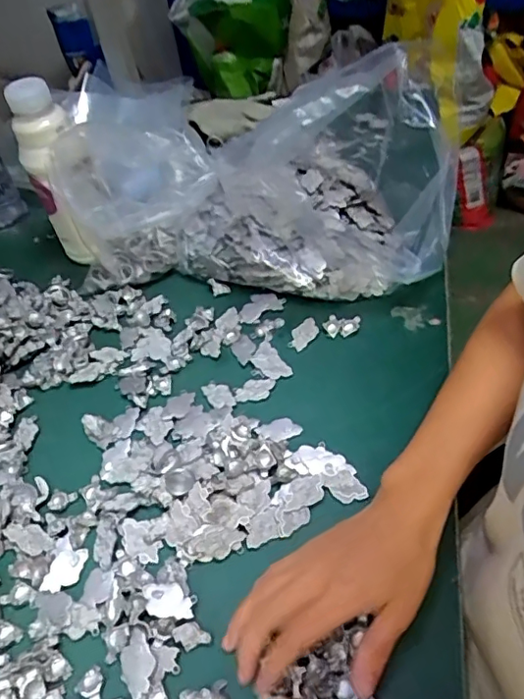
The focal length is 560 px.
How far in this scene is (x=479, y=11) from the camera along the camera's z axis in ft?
4.586

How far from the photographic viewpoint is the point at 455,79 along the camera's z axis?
144.2cm

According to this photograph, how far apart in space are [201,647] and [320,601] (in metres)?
0.092

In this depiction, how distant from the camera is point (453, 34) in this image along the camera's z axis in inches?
57.84

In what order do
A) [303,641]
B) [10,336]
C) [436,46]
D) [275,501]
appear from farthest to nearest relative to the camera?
[436,46] > [10,336] > [275,501] > [303,641]

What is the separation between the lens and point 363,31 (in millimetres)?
1671

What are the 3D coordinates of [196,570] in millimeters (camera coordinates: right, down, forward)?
(-46, 158, 398)

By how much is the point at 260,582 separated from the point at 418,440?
0.479 ft

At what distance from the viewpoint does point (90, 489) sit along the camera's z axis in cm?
45.1

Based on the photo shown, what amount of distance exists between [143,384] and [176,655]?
23.4 cm

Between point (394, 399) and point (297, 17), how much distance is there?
1.387m

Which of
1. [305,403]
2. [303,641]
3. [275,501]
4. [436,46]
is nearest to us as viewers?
[303,641]

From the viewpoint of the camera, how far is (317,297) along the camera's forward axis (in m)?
0.563

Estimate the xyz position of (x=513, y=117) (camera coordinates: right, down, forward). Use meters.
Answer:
(0.757, -0.698, 1.683)

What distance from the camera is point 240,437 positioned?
457 mm

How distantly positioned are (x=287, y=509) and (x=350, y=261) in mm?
261

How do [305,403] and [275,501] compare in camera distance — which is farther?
[305,403]

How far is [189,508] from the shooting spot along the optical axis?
420mm

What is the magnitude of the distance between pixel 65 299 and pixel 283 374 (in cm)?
25.7

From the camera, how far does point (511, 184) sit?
170.1 centimetres

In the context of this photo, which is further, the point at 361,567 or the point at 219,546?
the point at 219,546

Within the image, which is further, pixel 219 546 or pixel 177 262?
pixel 177 262

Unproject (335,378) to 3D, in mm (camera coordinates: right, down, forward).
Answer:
(66, 26, 503)
